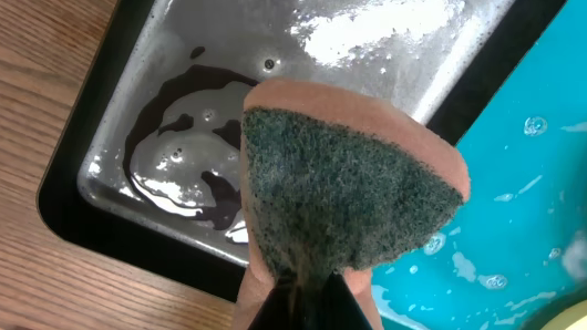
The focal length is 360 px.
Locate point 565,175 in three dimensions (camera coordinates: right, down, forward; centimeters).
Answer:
(20.3, 0.8, 25.7)

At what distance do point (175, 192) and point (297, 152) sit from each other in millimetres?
163

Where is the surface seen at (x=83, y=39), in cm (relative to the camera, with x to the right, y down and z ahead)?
(-11.8, -7.1, 20.5)

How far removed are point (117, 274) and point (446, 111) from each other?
0.255 m

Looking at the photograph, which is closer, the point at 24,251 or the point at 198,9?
the point at 198,9

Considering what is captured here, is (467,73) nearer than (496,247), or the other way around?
(467,73)

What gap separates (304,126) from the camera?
0.311 feet

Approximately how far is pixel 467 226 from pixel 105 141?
0.845ft

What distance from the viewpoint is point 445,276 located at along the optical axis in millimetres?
286

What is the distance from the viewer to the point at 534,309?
30.7 cm

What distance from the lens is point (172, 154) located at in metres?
0.228

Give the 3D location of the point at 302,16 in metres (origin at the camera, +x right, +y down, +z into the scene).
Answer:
(0.005, -0.085, 0.202)

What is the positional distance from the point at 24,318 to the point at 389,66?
314 mm

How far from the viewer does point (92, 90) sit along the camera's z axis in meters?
0.185

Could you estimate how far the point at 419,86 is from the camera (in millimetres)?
222

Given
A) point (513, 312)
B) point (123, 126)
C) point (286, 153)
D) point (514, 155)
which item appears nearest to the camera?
point (286, 153)

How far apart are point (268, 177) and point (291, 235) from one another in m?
0.017

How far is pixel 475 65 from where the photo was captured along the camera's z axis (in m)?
0.215

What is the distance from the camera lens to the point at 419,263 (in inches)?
10.97

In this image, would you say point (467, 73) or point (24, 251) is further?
point (24, 251)

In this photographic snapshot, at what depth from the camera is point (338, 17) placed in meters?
0.204

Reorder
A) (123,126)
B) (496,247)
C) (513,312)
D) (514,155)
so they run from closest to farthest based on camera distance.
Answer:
(123,126) < (514,155) < (496,247) < (513,312)

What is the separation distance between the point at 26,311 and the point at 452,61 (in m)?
0.345
